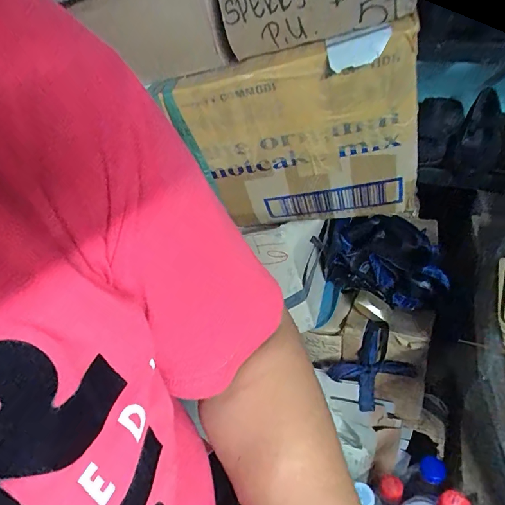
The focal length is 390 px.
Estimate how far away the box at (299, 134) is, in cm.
42.8
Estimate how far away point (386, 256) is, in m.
0.511
